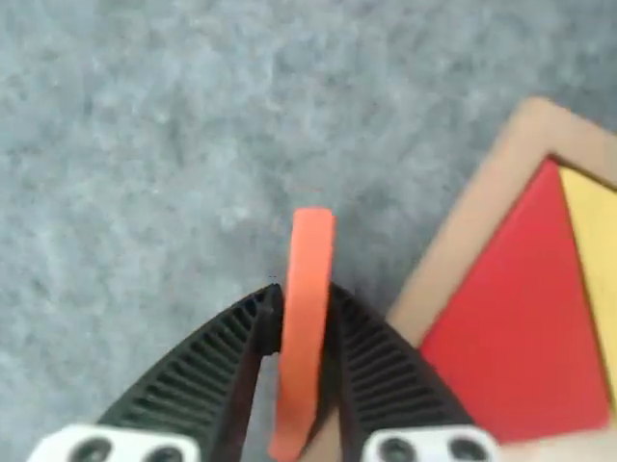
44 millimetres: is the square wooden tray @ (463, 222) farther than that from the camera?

Yes

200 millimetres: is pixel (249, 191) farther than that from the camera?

No

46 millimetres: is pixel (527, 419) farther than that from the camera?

Yes

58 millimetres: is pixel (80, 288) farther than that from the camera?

Yes

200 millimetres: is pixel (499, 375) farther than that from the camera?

No

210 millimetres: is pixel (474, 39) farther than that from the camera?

No

